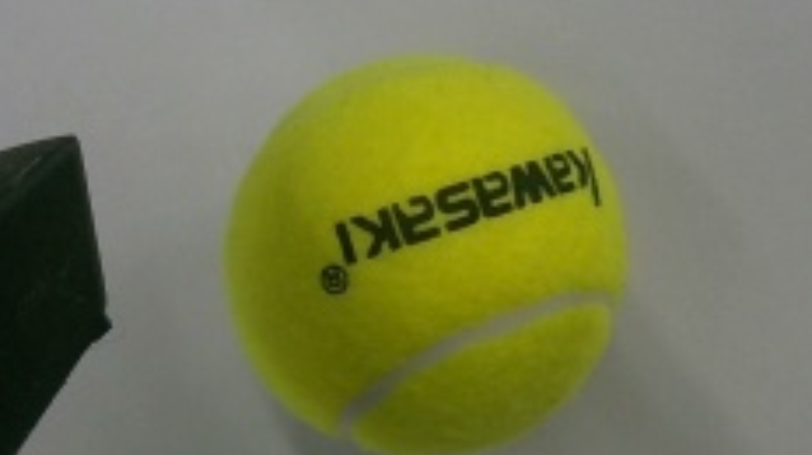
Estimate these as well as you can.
Does the yellow tennis ball at (428, 253) measure less than 90 millimetres from side to side?
(A) No
(B) Yes
(B)
Need depth of the yellow tennis ball at (428, 253) from the camera.
(A) 101 millimetres
(B) 165 millimetres
(A)
